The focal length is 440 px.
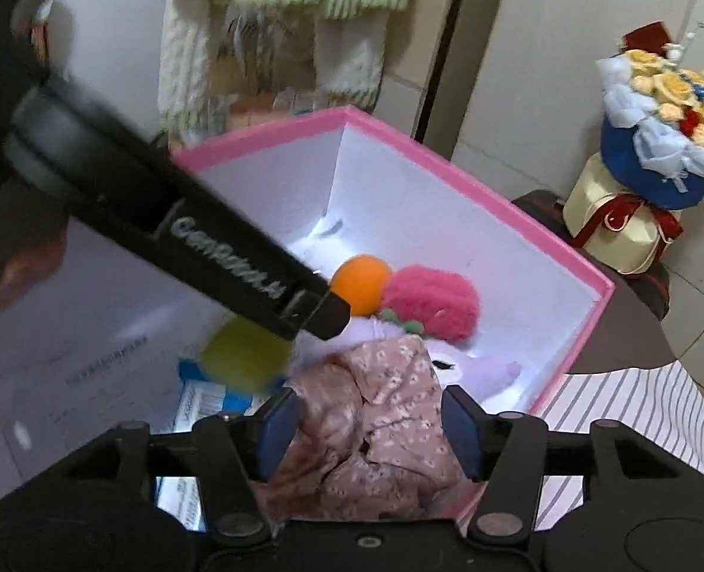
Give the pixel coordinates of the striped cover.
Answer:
(628,412)

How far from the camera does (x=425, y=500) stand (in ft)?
0.56

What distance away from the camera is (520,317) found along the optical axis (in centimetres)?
25.1

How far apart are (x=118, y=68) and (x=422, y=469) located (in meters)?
1.50

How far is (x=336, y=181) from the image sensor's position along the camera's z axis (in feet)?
1.05

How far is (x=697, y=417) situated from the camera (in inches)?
12.47

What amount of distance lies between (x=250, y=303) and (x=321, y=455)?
0.312 feet

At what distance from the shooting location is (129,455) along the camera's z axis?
0.07 m

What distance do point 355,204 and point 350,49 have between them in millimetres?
887

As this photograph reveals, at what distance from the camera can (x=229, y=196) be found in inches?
10.04

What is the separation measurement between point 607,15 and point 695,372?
794mm

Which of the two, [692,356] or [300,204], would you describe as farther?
[692,356]

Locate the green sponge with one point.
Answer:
(244, 353)

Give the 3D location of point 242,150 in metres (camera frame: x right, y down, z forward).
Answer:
(-0.063, -0.078, 0.240)

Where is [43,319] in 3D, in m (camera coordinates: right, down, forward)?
(-0.162, 0.016, 0.189)

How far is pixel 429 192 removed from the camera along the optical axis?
0.27 metres

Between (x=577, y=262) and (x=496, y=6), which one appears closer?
(x=577, y=262)

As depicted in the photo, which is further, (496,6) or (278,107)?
(278,107)

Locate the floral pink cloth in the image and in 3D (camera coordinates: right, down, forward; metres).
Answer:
(368, 430), at (0.007, 0.062, 0.184)

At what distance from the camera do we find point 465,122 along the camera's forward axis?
909mm
